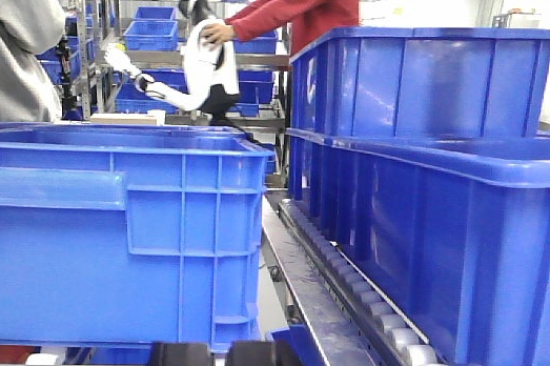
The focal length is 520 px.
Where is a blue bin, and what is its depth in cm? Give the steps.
Pixel: (366, 81)
Opposite edges: (420, 28), (420, 135)
Size in pixels = 135 - 28 = 107 px
True size ≈ 15.6 cm
Distance = focal length * true size / size in pixels = 520 * 15.6 / 107 = 75.8 cm
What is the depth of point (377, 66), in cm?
78.0
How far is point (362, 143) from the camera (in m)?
0.610
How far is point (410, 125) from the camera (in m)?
0.807
